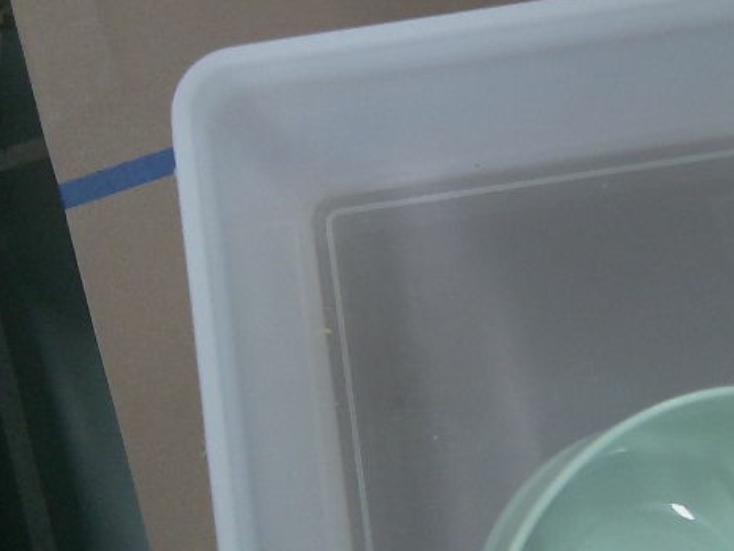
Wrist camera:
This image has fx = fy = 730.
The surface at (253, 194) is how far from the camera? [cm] 21.3 centimeters from the camera.
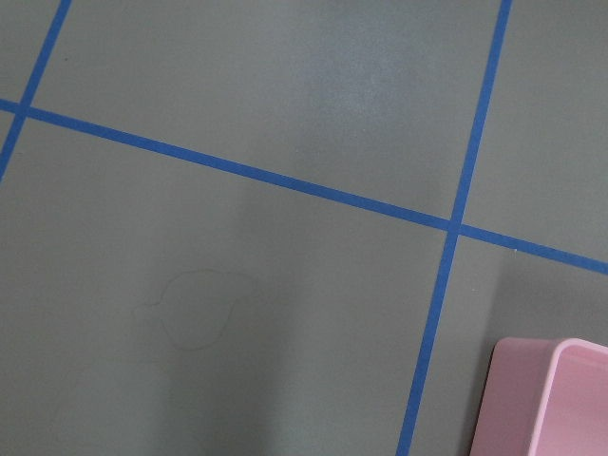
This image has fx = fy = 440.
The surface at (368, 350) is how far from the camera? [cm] 37.2 centimeters from the camera.
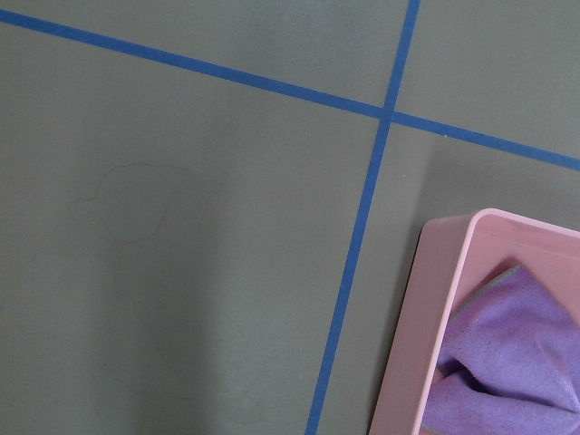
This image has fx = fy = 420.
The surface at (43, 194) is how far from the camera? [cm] 35.5 centimeters from the camera.
